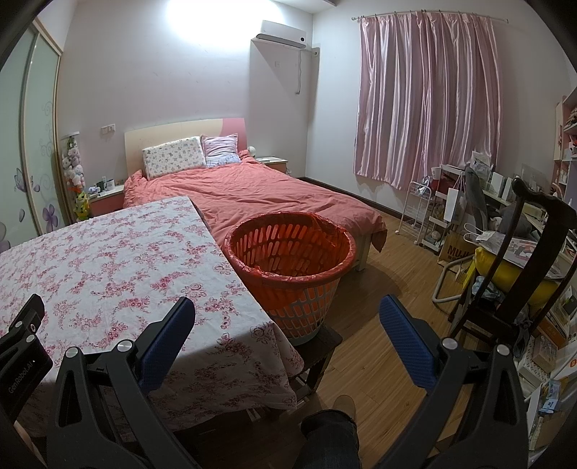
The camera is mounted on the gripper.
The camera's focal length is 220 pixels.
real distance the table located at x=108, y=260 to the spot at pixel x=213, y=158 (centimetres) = 216
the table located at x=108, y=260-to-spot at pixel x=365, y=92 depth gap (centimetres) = 186
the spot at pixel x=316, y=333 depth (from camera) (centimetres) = 52
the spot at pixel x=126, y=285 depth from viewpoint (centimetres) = 29
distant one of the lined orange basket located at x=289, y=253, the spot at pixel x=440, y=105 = spot at pixel x=440, y=105
